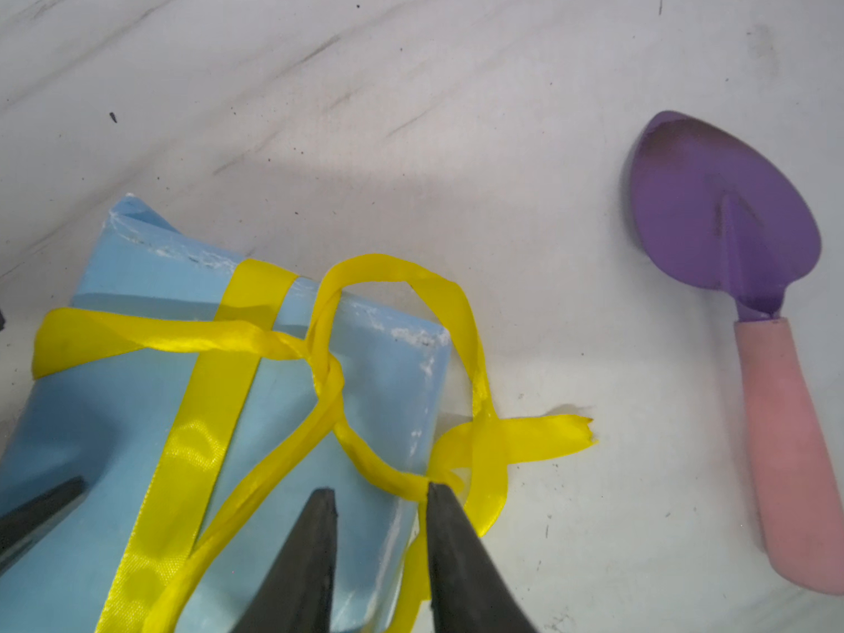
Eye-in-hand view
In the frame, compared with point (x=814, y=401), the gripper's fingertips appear lower.
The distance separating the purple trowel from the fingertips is 19.4 centimetres.
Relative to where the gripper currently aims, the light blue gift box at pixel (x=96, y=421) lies 9.0 centimetres left and 0.1 centimetres up.
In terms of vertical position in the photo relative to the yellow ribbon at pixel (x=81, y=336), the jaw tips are further down.
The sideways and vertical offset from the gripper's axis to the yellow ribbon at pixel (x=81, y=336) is 9.8 centimetres left and 2.2 centimetres up.
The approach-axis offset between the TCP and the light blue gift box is 2.6 centimetres.
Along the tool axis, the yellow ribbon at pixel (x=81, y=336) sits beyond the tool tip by 4.1 centimetres.
